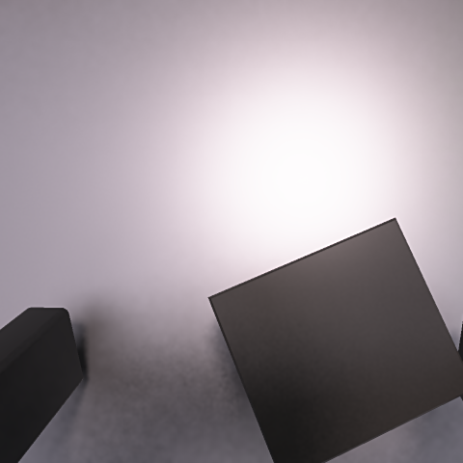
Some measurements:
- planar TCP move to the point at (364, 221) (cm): right 2.7; up 2.3
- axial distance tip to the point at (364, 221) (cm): 2.8
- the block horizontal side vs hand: right
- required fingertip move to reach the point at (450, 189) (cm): right 5.3; up 3.1; forward 3.5
